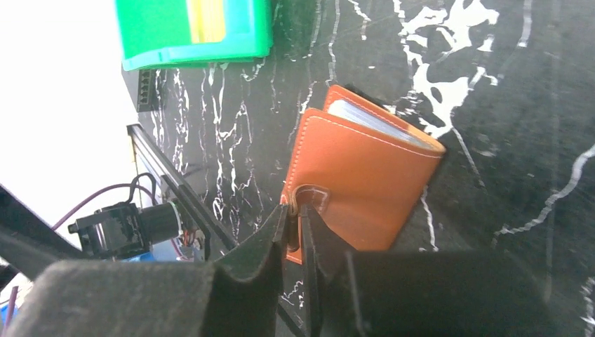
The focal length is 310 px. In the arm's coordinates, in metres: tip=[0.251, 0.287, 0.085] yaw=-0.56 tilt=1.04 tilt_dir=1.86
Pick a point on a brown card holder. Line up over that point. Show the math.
Brown card holder: pixel (365, 182)
Where the gripper would land: (314, 198)
Gap right in the picture ≈ 0.017 m
Gap up in the picture ≈ 0.008 m
Picture right, in the arm's axes = (cos(yaw), sin(yaw)) = (cos(-0.56), sin(-0.56)) = (0.847, -0.531)
Picture up, in the arm's axes = (-sin(yaw), cos(yaw)) = (0.531, 0.847)
Move = gap right × picture right + gap up × picture up = 0.017 × (0.847, -0.531) + 0.008 × (0.531, 0.847) = (0.019, -0.002) m
Goal = tip + move = (0.251, 0.287) + (0.019, -0.002) = (0.270, 0.285) m
Distance to move = √(0.019² + (-0.002)²) = 0.019 m
Lined up to begin with (within 0.02 m)? 0.019 < 0.02, so yes
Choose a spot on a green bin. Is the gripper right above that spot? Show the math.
Green bin: pixel (154, 31)
Where the gripper would land: (314, 198)
Gap right in the picture ≈ -0.242 m
Gap up in the picture ≈ 0.114 m
Picture right, in the arm's axes = (cos(yaw), sin(yaw)) = (cos(-0.56), sin(-0.56)) = (0.847, -0.531)
Picture up, in the arm's axes = (-sin(yaw), cos(yaw)) = (0.531, 0.847)
Move = gap right × picture right + gap up × picture up = -0.242 × (0.847, -0.531) + 0.114 × (0.531, 0.847) = (-0.144, 0.225) m
Goal = tip + move = (0.251, 0.287) + (-0.144, 0.225) = (0.107, 0.512) m
Distance to move = √((-0.144)² + 0.225²) = 0.267 m
Lined up (within 0.02 m)? 0.267 ≥ 0.02, so no
